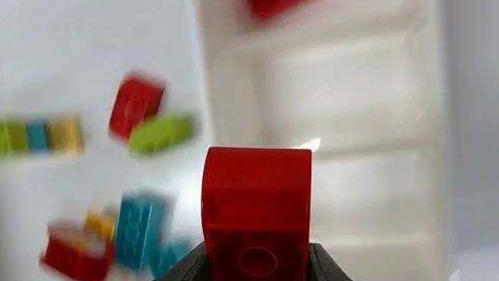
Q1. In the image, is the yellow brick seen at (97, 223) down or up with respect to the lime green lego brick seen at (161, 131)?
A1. down

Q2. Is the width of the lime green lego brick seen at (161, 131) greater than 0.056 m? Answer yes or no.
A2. no

